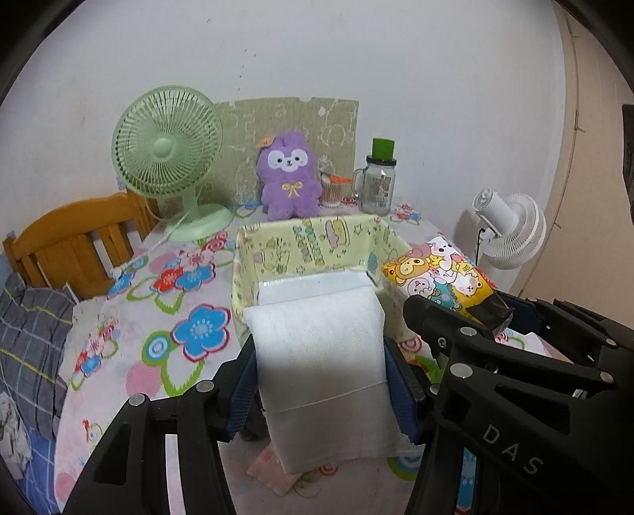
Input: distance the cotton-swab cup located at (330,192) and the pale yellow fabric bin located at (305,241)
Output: Approximately 306 mm
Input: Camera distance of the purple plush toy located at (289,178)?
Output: Approximately 497 mm
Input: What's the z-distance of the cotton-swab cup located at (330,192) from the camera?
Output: Approximately 579 mm
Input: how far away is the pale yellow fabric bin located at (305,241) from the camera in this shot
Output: Approximately 324 mm
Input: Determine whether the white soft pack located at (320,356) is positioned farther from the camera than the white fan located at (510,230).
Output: No
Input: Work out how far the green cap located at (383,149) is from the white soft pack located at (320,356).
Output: Approximately 519 mm
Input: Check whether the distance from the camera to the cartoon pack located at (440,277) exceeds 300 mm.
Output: No
